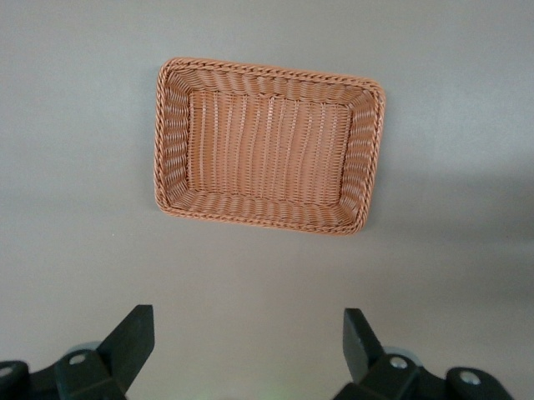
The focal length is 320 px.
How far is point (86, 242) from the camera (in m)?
0.607
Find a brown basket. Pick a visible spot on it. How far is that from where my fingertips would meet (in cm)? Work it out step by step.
Where the fingertips would meet: pixel (249, 325), depth ≈ 16.4 cm
Brown basket: pixel (264, 146), depth ≈ 55.6 cm
Forward = object depth - fingertip depth = 55.6 - 16.4 = 39.2 cm
Right of the fingertips ≈ 0.1 cm
Down from the fingertips ≈ -16.1 cm
Total distance = √(forward² + right² + down²) = √(39.2² + 0.1² + (-16.1)²) = 42.4 cm
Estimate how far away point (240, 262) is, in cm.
60.8
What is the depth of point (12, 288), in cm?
63.1
